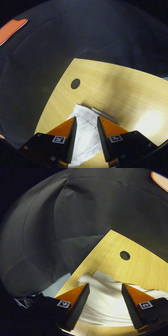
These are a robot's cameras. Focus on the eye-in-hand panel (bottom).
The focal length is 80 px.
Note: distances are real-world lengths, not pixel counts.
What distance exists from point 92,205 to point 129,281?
0.461 metres

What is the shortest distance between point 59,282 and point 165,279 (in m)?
1.134

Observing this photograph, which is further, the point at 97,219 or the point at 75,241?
the point at 75,241

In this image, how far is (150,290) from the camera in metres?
0.207

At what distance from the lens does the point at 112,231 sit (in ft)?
1.649

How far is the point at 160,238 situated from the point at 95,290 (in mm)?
432

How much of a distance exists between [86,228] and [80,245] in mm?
147

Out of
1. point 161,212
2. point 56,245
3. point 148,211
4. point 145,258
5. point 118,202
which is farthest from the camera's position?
point 56,245

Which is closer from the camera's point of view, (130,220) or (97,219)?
(130,220)

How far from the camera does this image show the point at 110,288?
230 mm

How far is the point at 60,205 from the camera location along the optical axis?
0.296 meters

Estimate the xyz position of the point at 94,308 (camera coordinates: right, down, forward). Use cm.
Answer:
(1.5, 22.5, 19.0)

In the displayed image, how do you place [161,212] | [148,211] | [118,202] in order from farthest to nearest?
[118,202] > [148,211] > [161,212]

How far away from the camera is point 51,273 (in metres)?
0.687

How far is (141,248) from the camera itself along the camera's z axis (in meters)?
0.390

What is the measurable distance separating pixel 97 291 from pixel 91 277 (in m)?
0.062

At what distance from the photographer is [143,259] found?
0.339 meters

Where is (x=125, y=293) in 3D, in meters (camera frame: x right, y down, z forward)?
(0.064, 0.081, 0.092)

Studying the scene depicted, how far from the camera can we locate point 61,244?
1.688 feet

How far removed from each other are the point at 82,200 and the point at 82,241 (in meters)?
0.306

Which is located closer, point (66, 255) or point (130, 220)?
point (130, 220)

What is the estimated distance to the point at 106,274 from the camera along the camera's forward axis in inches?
11.00

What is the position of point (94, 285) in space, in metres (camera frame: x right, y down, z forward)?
(0.032, 0.140, 0.246)
